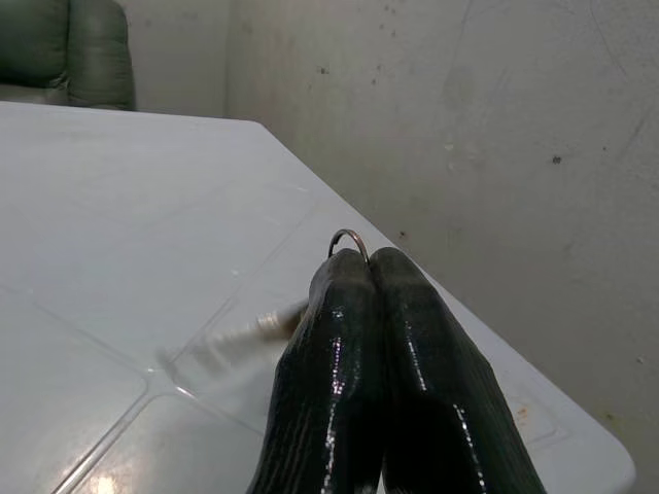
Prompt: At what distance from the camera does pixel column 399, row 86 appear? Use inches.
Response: 27.4 in

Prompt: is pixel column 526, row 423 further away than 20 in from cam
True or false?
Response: False

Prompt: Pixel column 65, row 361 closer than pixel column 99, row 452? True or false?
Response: False

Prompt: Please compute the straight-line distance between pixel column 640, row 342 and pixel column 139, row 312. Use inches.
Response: 16.5 in

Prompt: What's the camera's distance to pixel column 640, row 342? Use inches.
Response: 14.9 in

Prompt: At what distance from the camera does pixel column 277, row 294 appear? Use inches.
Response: 11.9 in

